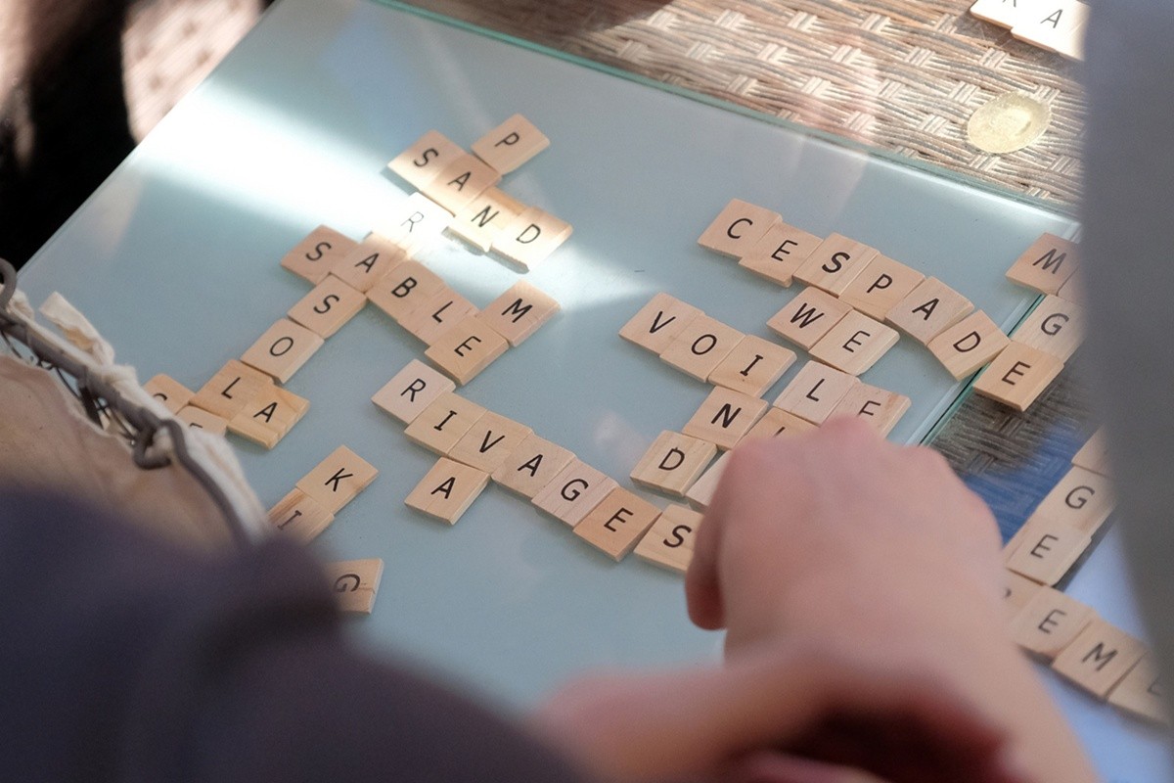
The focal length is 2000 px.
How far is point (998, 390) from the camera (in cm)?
54.9
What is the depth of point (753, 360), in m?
0.57
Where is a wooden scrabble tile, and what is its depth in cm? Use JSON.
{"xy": [1017, 376], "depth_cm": 55.1}
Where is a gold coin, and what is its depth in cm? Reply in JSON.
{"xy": [1008, 123], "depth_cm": 62.1}
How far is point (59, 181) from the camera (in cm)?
77.7
